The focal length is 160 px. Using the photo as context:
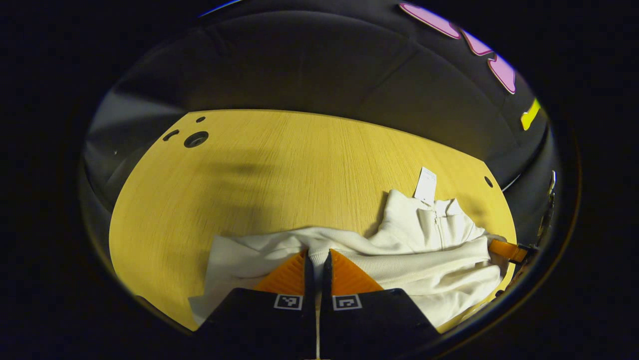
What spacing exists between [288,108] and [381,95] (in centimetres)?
19.0

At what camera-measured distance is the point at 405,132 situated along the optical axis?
13.24 inches

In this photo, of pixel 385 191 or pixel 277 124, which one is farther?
pixel 277 124

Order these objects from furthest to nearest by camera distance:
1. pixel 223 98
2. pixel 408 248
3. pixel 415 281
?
pixel 223 98 → pixel 408 248 → pixel 415 281

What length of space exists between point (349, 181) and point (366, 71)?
21.3 cm

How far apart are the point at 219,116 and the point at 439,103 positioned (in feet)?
1.58

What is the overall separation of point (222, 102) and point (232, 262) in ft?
1.14

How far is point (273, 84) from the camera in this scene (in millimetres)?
229

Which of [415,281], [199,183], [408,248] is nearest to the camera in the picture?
[415,281]

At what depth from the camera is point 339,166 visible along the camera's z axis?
0.783 ft

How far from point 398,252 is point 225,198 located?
221 millimetres

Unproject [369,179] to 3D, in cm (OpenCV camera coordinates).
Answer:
(7.8, -1.0, 23.3)

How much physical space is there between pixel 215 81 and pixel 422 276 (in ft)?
1.56

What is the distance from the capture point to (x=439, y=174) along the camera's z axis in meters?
0.28

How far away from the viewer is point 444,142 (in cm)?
34.1

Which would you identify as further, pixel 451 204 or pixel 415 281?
pixel 451 204

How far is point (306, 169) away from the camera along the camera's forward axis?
0.23 metres

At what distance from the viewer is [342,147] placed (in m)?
0.27

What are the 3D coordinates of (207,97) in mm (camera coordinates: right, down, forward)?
(-242, -218, 236)

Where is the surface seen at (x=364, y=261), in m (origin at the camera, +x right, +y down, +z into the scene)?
(0.045, 0.084, 0.135)

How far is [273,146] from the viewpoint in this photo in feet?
0.80

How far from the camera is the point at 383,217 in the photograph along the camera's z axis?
0.18 meters
